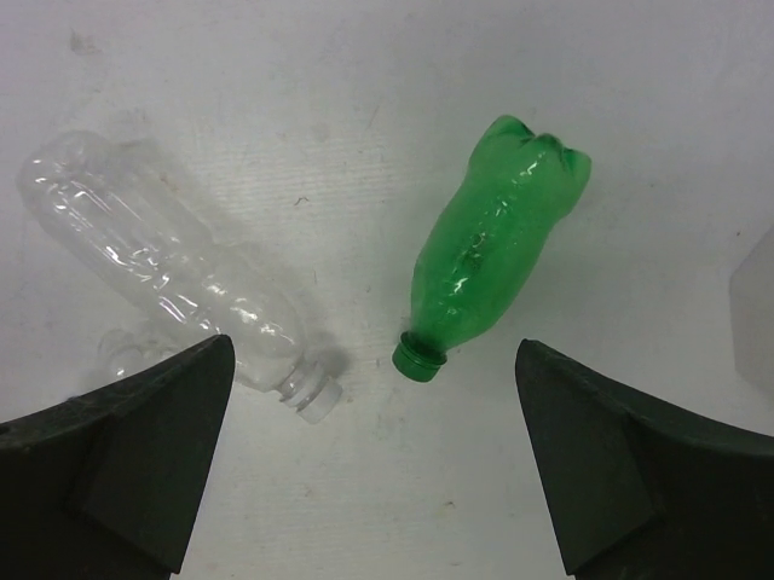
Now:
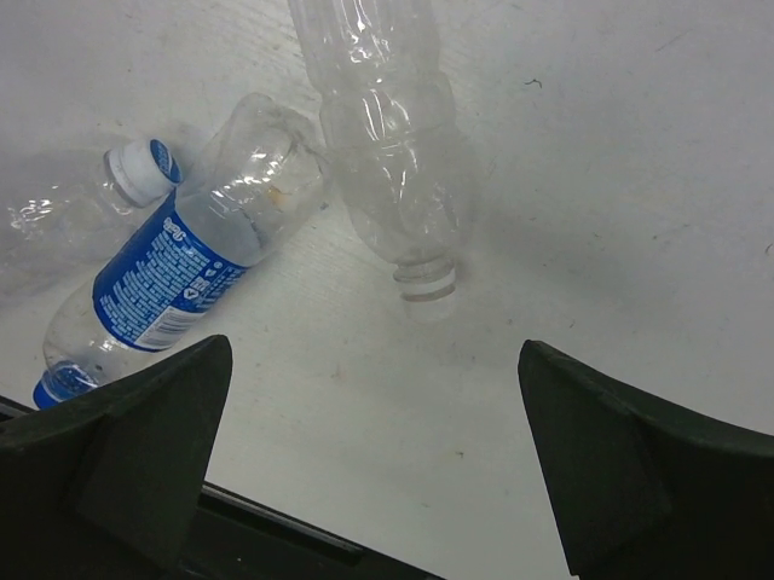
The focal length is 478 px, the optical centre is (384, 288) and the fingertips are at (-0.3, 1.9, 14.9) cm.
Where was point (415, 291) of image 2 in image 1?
[298, 401]
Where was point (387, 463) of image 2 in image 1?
[397, 544]
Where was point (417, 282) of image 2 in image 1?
[293, 394]
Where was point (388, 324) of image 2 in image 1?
[319, 430]
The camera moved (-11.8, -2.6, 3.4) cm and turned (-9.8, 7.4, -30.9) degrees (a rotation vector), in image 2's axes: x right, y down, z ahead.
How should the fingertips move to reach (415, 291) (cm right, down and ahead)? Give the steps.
Same point in image 1: (298, 401)
Lens distortion: small
Corrected for the turn = (298, 401) rotated by (9.8, -7.4, 30.9) degrees = (211, 246)
Disparity in x = 211 - 415 = -204 px
Pixels from centre = 211 - 384 = -173 px
Depth = (focal length * move right - pixels from centre * move ahead) / disparity = (478 * (-11.8) - (-173) * 3.4) / (-204) = (-5640.4 - (-588.2)) / (-204) = -5052.2 / (-204) = 24.8 cm
Right of the camera = (x - centre x) * depth / focal length = (415 - 384) * 24.8 / 478 = 1.6 cm
Down from the camera = (y - centre y) * depth / focal length = (291 - 288) * 24.8 / 478 = 0.2 cm
Offset = (right, down, depth) - fingertips = (1.6, 0.2, 24.8) - (-0.3, 1.9, 14.9) = (1.9, -1.7, 9.9) cm
Is that point where the fingertips would close? no
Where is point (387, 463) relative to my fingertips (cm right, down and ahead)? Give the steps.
Same point in image 1: (397, 544)
Lens distortion: small
Corrected for the turn = (397, 544) rotated by (9.8, -7.4, 30.9) degrees = (233, 411)
Disparity in x = 233 - 387 = -154 px
Pixels from centre = 233 - 384 = -151 px
Depth = (focal length * move right - pixels from centre * move ahead) / disparity = (478 * (-11.8) - (-151) * 3.4) / (-154) = (-5640.4 - (-513.4)) / (-154) = -5127 / (-154) = 33.3 cm
Right of the camera = (x - centre x) * depth / focal length = (387 - 384) * 33.3 / 478 = 0.2 cm
Down from the camera = (y - centre y) * depth / focal length = (463 - 288) * 33.3 / 478 = 12.2 cm
Offset = (right, down, depth) - fingertips = (0.2, 12.2, 33.3) - (-0.3, 1.9, 14.9) = (0.5, 10.3, 18.4) cm
Is that point where the fingertips would close? no
